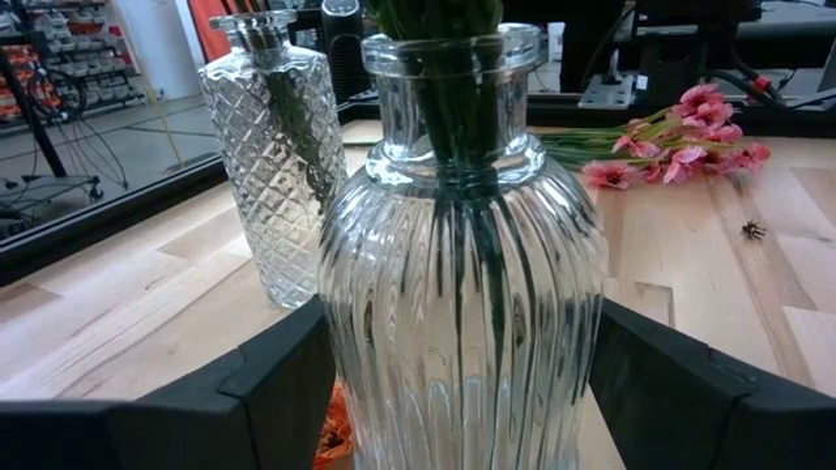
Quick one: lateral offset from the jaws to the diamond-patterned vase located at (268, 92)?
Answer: 72 millimetres to the left
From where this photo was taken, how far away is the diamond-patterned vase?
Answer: 169 millimetres
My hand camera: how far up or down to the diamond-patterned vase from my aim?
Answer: 53 millimetres up
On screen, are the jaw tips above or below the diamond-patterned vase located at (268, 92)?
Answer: below
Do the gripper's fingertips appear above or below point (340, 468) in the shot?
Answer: above
